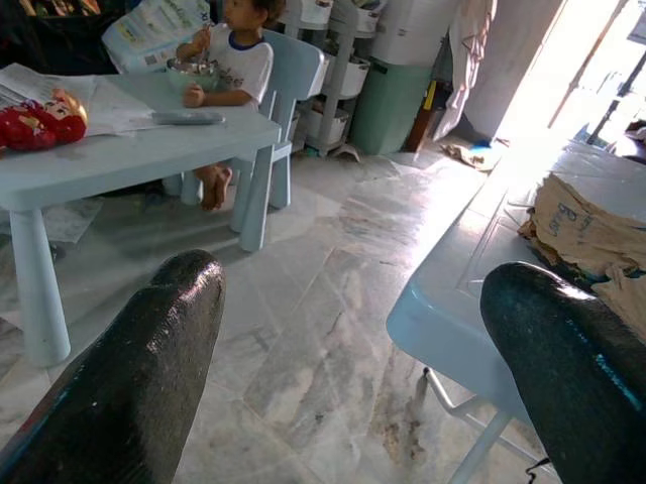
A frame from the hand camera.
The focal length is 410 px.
i need the depth for the point at [392, 418]
(Unit: inches) Return JSON. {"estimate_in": 39.7}
Tell me how far into the scene the point at [160, 317] sits, measured from the camera. (Unit: inches) Return JSON. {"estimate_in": 2.7}
Which is the closer of the two, the point at [509, 324] or the point at [256, 45]? Return JSON. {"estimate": "point at [509, 324]"}
Is the point at [199, 32] located more distant from the camera compared to the point at [489, 440]? Return JSON. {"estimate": true}
Tell me the distance from the viewpoint to the point at [316, 413]. (Unit: inches) Return JSON. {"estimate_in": 38.3}
